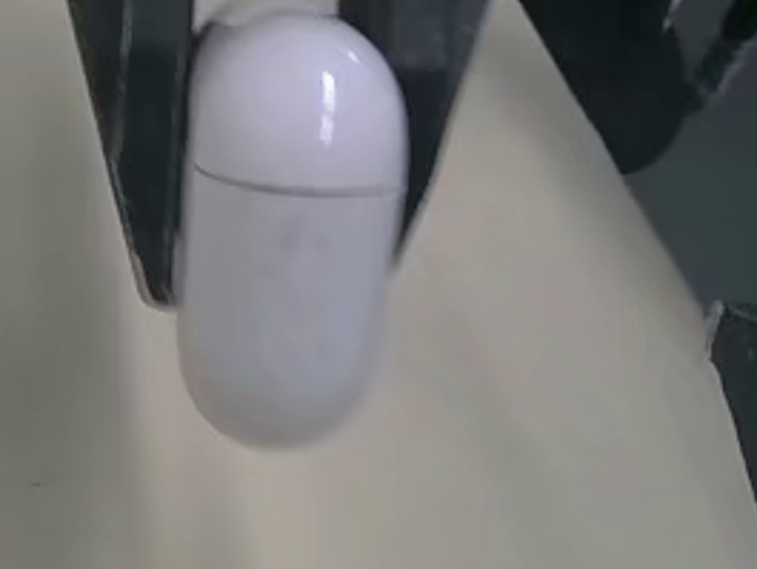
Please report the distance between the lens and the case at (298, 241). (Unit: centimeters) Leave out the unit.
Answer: 9.4
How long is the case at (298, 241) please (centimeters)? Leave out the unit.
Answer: 4.0
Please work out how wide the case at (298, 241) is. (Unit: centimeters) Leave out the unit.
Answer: 1.9
